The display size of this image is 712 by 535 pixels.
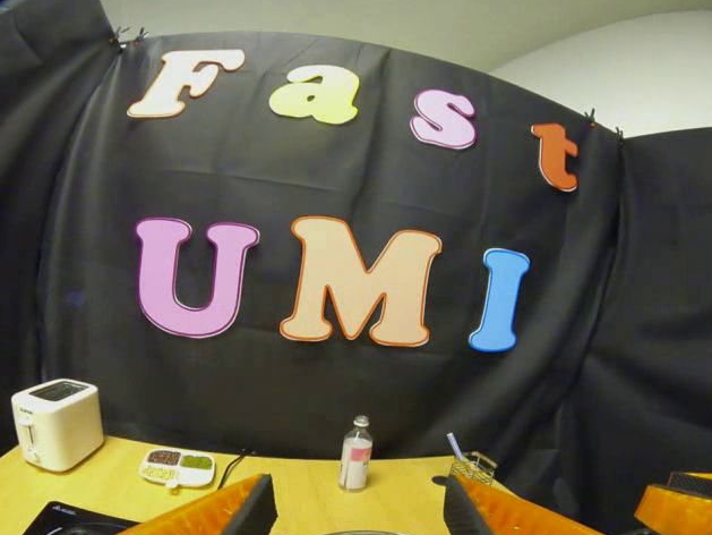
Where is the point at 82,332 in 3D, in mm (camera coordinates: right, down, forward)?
(-705, 154, 726)

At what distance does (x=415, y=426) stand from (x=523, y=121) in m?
1.029

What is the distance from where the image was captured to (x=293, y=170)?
32.21 inches

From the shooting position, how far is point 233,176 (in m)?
0.811

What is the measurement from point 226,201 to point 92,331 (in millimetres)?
506

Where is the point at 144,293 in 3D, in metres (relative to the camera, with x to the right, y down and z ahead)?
(-0.510, 0.051, 0.770)

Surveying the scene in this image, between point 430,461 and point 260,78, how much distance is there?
48.20 inches

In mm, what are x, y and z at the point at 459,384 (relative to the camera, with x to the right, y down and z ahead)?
(263, 331, 847)

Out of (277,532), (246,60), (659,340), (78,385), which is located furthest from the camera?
(246,60)

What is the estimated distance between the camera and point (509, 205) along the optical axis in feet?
2.936

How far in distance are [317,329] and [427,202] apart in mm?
428

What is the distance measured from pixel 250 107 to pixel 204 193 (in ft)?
0.935

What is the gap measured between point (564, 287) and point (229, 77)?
1.122m

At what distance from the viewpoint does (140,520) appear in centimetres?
36.8

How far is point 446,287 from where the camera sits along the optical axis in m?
0.847

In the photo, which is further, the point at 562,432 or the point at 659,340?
the point at 562,432

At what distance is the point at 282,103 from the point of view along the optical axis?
0.839m

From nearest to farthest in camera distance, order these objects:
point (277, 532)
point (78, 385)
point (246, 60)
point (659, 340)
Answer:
point (277, 532) → point (78, 385) → point (659, 340) → point (246, 60)

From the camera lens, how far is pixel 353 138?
0.831m

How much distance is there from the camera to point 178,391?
75.5 cm

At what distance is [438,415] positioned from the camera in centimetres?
84.0

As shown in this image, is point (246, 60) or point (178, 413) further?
point (246, 60)

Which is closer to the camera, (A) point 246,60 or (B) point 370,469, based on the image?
(B) point 370,469
